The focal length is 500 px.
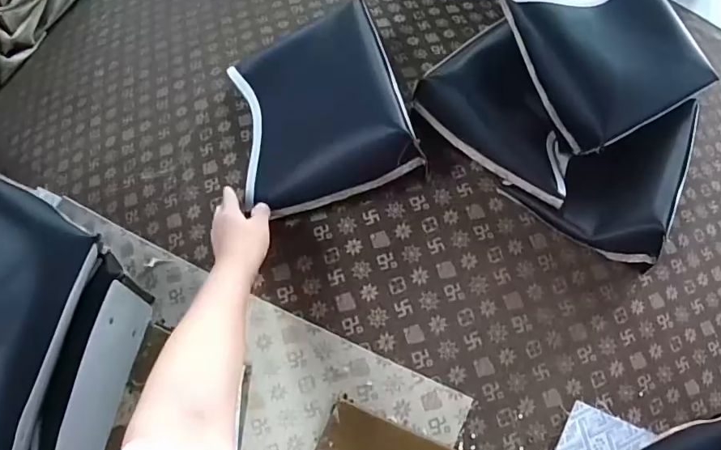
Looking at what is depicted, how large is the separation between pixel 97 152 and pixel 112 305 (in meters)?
0.366

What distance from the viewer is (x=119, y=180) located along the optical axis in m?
0.737

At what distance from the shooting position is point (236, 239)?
0.534m

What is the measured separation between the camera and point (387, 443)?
52.3 cm

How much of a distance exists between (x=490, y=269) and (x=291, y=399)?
0.979ft

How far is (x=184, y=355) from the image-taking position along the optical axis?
1.179ft

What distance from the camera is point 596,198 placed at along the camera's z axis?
0.609 metres

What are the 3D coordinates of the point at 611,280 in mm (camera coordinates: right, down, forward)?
(336, 67, 604)

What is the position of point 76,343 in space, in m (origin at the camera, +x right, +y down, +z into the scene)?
(-0.335, 0.119, 0.498)

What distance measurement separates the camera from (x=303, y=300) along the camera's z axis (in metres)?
0.618

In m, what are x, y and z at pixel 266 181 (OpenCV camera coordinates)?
(-0.127, -0.060, 0.660)

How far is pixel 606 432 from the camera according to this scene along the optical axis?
515 mm

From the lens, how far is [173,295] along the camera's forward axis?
2.071 ft

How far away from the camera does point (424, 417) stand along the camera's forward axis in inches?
21.31
